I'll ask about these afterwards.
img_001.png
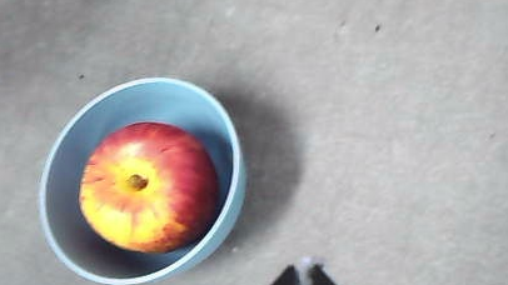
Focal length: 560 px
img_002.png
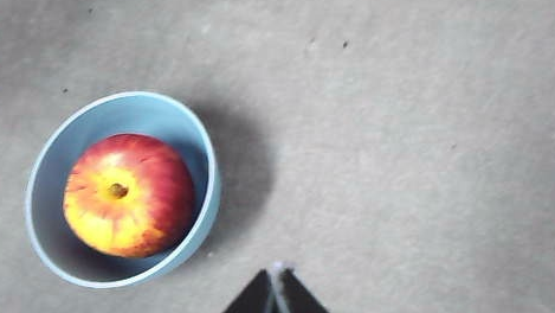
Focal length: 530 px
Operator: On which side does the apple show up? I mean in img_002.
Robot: Left
